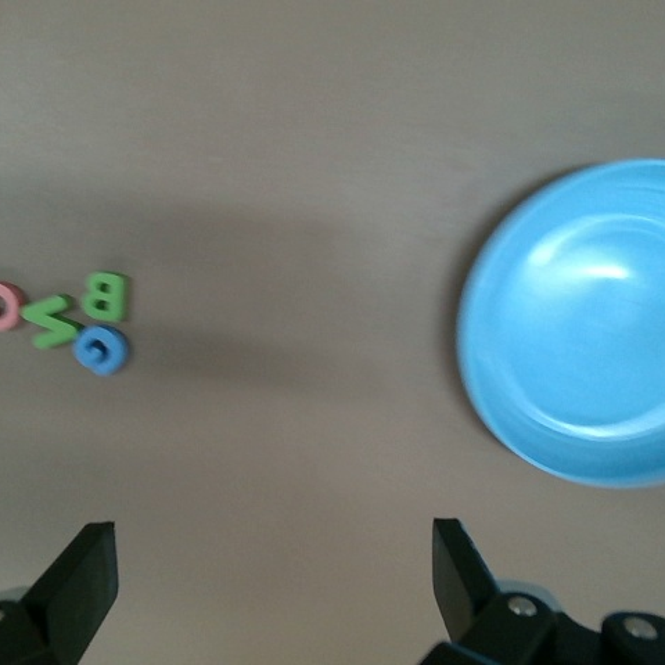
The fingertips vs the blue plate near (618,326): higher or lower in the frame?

lower

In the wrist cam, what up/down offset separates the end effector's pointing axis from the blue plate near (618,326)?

up 4.5 centimeters

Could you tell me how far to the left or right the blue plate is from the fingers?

right 20.7 centimeters

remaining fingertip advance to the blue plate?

17.6 centimeters

